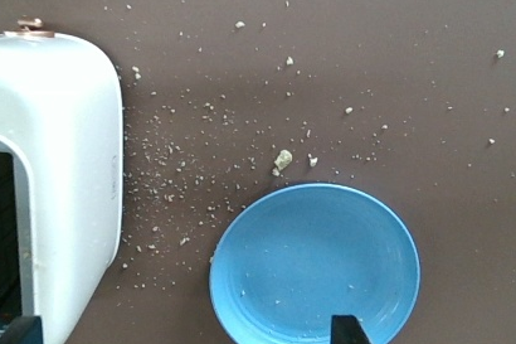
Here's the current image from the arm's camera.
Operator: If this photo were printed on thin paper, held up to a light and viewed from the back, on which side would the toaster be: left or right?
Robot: Right
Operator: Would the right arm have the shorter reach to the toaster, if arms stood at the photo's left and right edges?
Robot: No
